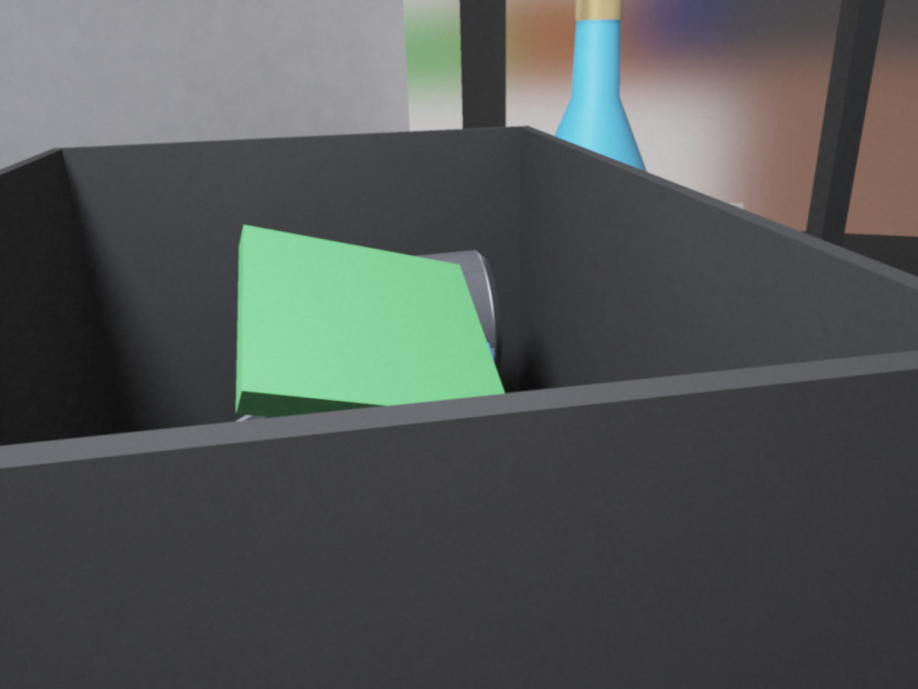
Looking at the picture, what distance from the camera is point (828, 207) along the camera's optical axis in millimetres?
1442

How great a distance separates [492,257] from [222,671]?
16.44 inches

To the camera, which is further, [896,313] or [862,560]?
[896,313]

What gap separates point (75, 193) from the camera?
0.458 meters

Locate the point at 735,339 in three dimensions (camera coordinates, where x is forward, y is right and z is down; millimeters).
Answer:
(247, 92, -2)

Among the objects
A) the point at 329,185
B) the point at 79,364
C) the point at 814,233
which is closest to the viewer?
the point at 79,364

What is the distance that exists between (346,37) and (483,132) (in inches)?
169.36

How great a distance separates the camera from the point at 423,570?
0.126 metres

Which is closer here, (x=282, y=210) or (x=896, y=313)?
(x=896, y=313)

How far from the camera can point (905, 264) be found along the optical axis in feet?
12.292

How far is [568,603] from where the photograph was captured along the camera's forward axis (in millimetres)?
135

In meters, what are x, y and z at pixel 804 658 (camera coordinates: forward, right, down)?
(0.151, 0.071, 0.064)

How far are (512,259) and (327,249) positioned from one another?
25.8cm

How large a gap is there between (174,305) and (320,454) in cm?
41.9

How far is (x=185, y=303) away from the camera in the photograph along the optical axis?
49.6cm

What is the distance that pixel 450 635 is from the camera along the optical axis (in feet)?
0.435

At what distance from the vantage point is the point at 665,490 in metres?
0.129

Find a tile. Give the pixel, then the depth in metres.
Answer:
(352, 328), 0.253 metres
